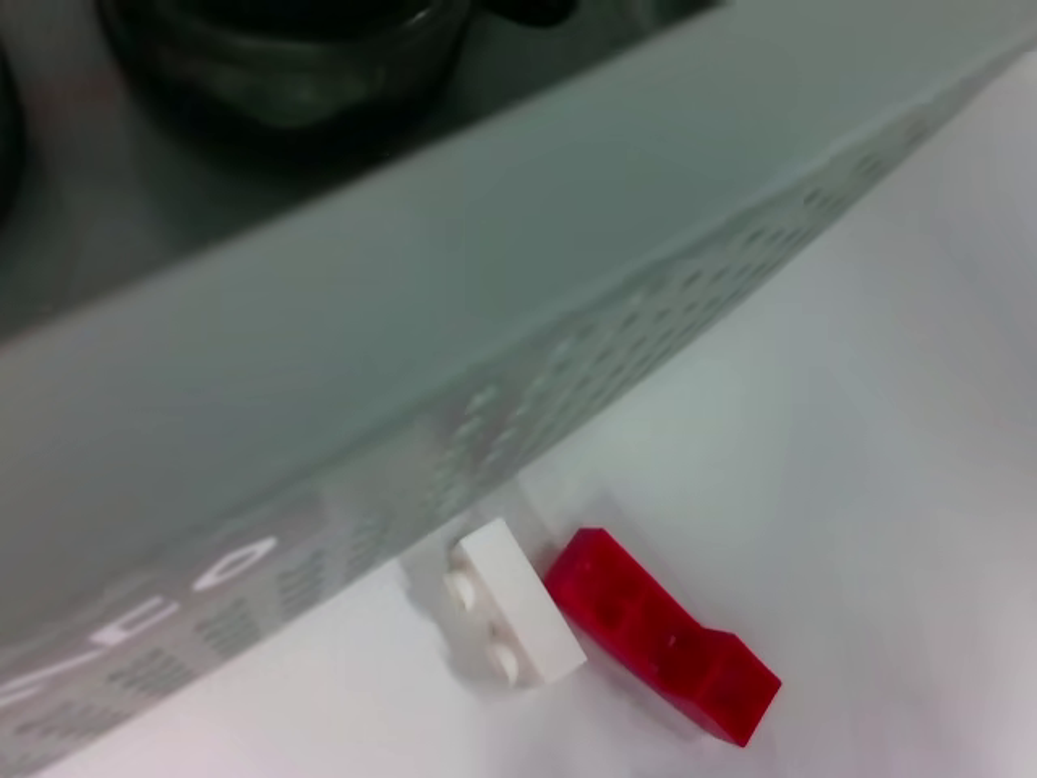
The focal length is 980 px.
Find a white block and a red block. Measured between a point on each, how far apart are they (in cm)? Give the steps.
White block: pixel (511, 623), depth ≈ 18.0 cm
Red block: pixel (665, 657), depth ≈ 19.1 cm
Difference across the image ≈ 3.1 cm
Depth difference = 19.1 - 18.0 = 1.1 cm
Straight-line distance = √(difference across the image² + depth difference²) = √(3.1² + 1.1²) = 3.3 cm
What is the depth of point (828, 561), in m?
0.211
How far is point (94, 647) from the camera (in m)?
0.086
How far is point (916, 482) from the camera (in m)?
0.221
